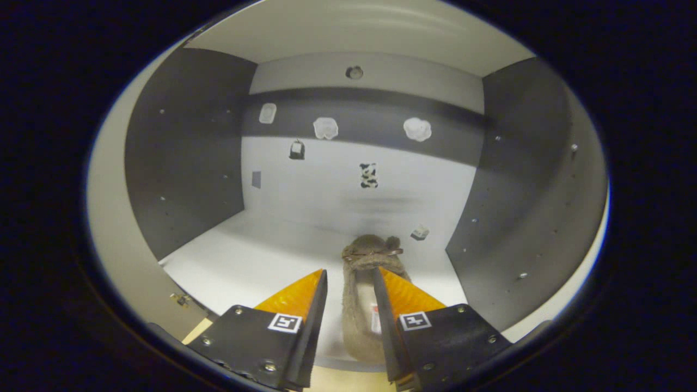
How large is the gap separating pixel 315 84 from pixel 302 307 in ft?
1.21

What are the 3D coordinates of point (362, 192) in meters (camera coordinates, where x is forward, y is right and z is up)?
(0.325, 0.024, 0.016)

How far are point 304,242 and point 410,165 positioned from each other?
25.2 centimetres

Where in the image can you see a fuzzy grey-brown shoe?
(371, 247)

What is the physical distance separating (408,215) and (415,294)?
241 millimetres

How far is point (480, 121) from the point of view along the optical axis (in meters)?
0.23

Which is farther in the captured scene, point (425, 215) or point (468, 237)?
point (425, 215)

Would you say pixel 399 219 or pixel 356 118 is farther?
pixel 399 219

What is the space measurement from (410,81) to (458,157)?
0.18 m

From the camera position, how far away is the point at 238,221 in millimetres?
340

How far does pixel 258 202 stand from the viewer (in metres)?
0.38

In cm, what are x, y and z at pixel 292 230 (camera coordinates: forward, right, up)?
(34.9, -11.9, -7.3)

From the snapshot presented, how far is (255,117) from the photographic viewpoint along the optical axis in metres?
0.30

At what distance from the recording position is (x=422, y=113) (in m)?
0.25

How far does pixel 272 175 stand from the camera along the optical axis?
0.35 m

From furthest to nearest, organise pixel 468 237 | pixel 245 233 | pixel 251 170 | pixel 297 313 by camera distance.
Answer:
1. pixel 251 170
2. pixel 245 233
3. pixel 468 237
4. pixel 297 313

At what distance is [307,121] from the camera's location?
0.29 meters

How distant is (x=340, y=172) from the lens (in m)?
0.32
